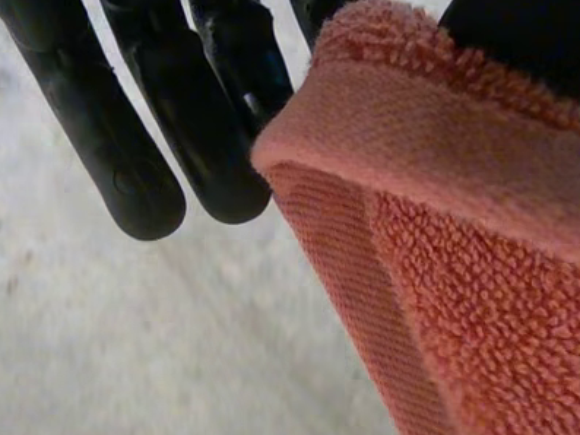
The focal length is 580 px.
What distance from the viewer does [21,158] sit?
2.470 ft

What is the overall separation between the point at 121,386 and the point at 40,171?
0.302 meters

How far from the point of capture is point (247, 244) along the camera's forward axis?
739 mm

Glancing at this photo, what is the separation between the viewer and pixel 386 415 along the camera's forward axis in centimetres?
66.6

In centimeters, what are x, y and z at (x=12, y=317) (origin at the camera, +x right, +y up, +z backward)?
(-32.1, -11.6, -66.4)

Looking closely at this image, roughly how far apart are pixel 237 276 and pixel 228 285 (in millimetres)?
16

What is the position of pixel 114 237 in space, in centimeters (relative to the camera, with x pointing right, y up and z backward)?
(-21.9, -2.5, -72.1)

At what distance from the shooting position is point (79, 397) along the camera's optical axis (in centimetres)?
63.5

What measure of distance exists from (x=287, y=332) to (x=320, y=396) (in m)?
0.085

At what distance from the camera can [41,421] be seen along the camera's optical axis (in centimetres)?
62.0

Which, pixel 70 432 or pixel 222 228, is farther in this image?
pixel 222 228

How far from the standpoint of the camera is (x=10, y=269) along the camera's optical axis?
0.689m

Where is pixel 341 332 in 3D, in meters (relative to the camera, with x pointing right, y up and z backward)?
(0.063, -0.141, -0.705)

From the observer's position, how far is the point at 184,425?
25.00 inches

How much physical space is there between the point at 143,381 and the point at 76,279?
0.493 ft

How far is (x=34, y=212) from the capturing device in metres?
0.723

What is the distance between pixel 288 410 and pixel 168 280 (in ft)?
0.694

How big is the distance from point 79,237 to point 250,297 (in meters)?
0.225

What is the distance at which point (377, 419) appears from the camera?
0.662 meters
